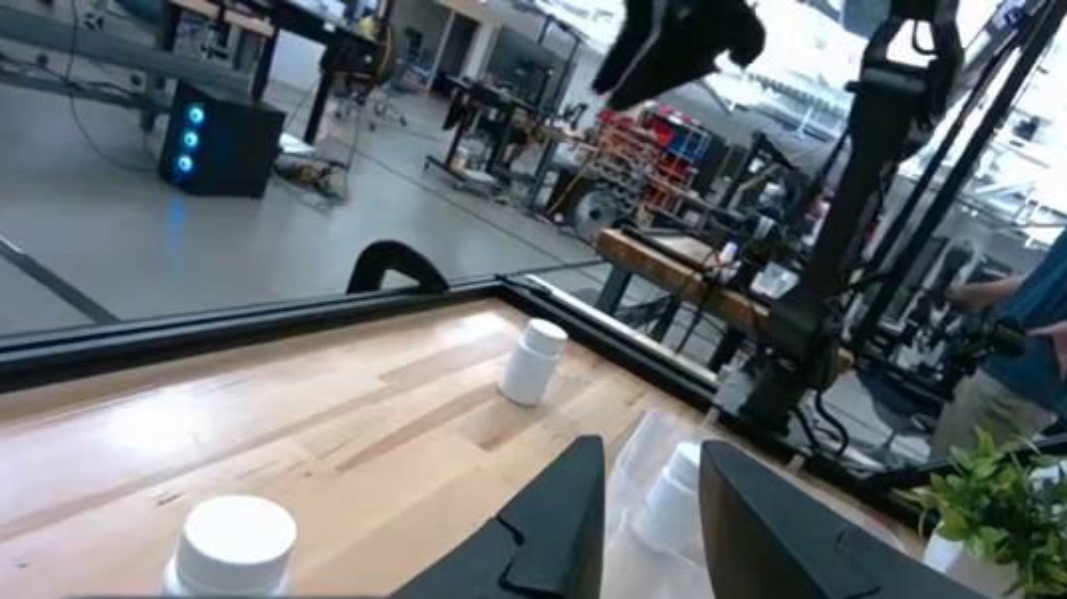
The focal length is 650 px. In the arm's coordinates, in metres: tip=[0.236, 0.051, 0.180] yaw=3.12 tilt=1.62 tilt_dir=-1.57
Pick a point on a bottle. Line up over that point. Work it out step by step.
Bottle: pixel (229, 564)
Spot straight below the gripper: below the image
Offset right in the image: about -0.094 m
Offset up in the image: about 0.090 m
Image right, in the arm's axes = (cos(yaw), sin(yaw)) = (cos(3.12), sin(3.12)) = (-1.000, 0.022)
Image up, in the arm's axes = (-sin(yaw), cos(yaw)) = (-0.022, -1.000)
Move = offset right * image right + offset up * image up = -0.094 * (-1.000, 0.022) + 0.090 * (-0.022, -1.000) = (0.092, -0.092) m
Target = tip + move = (0.236, 0.051) + (0.092, -0.092) = (0.328, -0.041) m
Length of the move = sqrt(0.092^2 + (-0.092)^2) = 0.130 m
Lined up before the move (within 0.02 m)? 0.130 >= 0.02, so no
